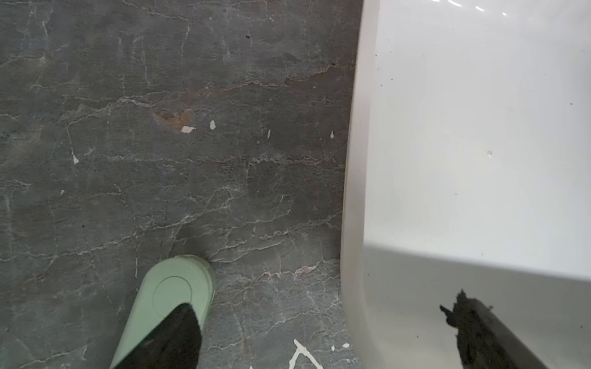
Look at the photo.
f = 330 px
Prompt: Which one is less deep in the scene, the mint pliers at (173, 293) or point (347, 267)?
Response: point (347, 267)

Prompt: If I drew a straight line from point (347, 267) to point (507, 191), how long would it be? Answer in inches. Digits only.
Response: 5.8

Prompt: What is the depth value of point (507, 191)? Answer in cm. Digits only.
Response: 20.7

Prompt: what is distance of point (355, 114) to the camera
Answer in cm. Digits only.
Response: 13.3

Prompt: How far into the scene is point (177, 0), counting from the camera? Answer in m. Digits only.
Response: 0.212

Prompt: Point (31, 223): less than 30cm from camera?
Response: yes

